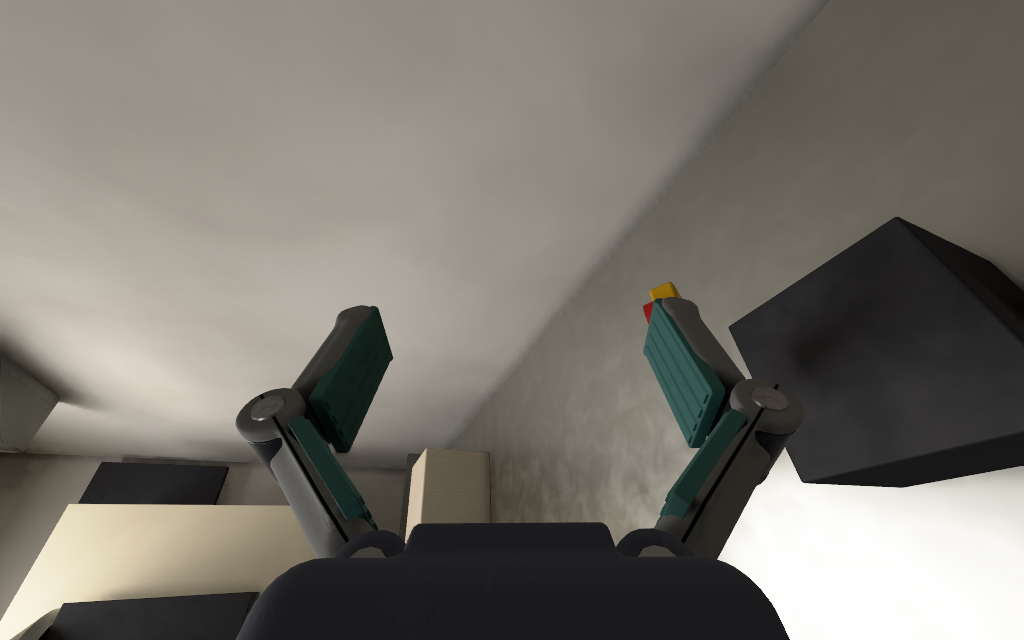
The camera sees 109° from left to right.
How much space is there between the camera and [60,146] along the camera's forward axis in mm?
581

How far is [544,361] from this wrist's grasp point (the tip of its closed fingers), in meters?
0.87

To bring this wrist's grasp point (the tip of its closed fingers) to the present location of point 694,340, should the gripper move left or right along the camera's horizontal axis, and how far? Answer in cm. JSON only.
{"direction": "right", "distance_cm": 5.2}

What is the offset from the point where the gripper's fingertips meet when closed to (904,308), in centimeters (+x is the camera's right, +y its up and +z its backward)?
(24.9, 1.0, -9.8)

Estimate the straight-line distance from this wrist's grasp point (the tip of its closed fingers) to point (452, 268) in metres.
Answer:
0.74

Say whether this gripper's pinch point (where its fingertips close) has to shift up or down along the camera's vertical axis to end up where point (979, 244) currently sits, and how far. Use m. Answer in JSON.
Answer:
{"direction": "up", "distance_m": 0.064}

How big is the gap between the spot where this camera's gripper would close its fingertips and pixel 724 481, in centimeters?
8.0

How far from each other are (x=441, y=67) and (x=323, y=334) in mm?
786

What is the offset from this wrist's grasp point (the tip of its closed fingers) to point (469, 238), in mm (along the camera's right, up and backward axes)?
(-92, 176, -644)

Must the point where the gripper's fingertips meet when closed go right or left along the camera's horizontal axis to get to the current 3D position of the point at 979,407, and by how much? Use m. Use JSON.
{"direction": "right", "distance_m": 0.252}

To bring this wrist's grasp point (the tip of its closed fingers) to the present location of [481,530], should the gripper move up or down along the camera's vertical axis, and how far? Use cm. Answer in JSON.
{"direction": "down", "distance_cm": 3.0}

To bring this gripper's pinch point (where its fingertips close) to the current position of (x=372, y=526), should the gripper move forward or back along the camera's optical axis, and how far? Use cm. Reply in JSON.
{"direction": "back", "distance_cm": 5.6}

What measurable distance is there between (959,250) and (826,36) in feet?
1.14

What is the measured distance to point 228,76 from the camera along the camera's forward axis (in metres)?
0.52

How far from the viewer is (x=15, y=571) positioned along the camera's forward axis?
149.1 centimetres

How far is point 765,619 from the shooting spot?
0.146 feet

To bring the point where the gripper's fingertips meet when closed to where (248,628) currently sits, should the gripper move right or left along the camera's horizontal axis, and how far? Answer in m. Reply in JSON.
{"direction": "left", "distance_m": 0.034}

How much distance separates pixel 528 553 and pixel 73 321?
142.3 cm

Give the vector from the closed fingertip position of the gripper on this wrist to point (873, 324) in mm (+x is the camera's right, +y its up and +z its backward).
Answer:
(242, 0, -111)

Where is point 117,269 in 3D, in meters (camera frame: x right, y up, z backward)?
(-0.857, 0.110, -0.798)
